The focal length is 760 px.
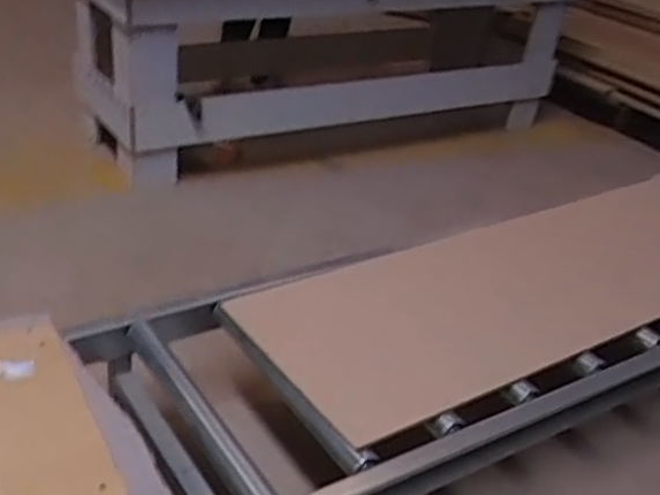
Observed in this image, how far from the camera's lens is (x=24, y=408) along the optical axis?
1.141m

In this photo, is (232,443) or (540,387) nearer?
(232,443)

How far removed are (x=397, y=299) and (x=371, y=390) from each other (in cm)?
34.3

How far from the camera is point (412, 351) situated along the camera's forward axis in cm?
233.9

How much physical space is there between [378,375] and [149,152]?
1.178 m

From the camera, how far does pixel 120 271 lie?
2280 millimetres

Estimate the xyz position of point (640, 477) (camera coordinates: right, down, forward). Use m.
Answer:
(0.721, 0.538, 1.772)

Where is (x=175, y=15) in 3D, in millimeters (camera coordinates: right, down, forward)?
(-529, -783, 2619)

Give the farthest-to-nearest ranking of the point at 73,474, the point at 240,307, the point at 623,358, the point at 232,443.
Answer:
the point at 240,307, the point at 623,358, the point at 232,443, the point at 73,474

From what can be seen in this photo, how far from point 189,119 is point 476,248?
116.2 cm

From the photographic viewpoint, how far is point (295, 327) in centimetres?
216.3

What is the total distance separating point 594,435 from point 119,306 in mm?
1397

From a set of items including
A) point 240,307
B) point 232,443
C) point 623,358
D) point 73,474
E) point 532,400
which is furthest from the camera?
point 240,307

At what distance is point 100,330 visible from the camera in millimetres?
1453

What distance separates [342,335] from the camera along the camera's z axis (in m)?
2.206

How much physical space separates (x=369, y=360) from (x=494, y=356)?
0.400 metres

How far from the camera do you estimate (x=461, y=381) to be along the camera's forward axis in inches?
94.28

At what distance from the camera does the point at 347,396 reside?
2324 mm

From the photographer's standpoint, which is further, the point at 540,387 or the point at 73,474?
the point at 540,387

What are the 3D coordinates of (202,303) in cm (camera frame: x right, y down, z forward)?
(-28.1, 12.4, 163.2)

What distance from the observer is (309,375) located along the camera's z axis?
2.249 metres

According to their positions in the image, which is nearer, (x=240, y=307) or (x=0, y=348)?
(x=0, y=348)

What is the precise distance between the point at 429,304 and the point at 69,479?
1.412 m
